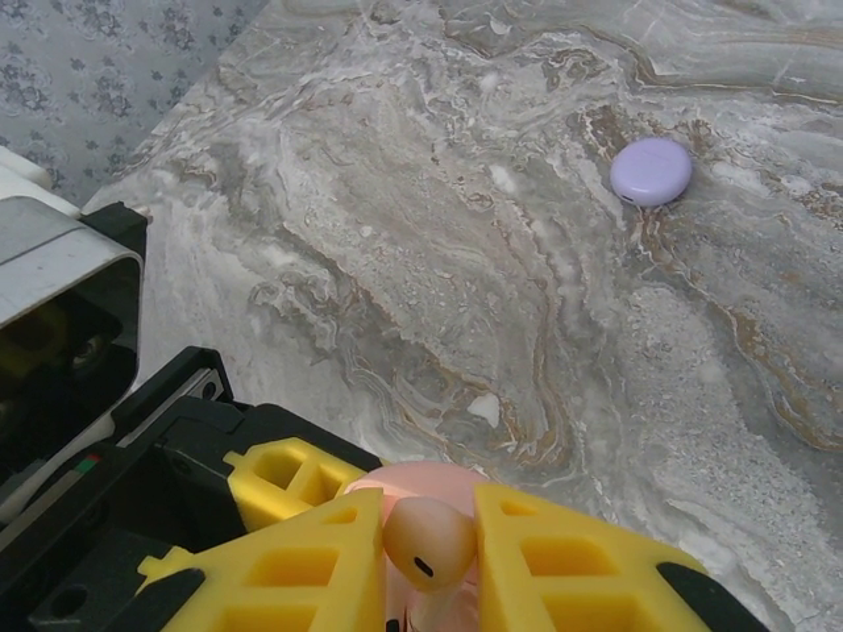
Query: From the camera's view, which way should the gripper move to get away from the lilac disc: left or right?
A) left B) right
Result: A
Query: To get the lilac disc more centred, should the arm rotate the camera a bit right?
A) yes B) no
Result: A
